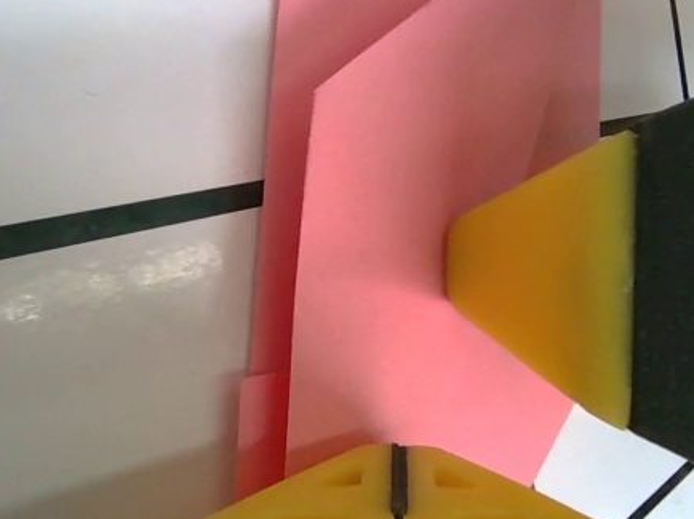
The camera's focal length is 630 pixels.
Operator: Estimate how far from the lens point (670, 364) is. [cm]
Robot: Approximately 6.8 centimeters
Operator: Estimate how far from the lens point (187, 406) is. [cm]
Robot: Approximately 9.4 centimeters
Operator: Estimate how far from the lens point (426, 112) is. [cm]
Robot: Approximately 11.7 centimeters
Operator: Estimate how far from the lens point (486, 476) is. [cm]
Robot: Approximately 7.9 centimeters
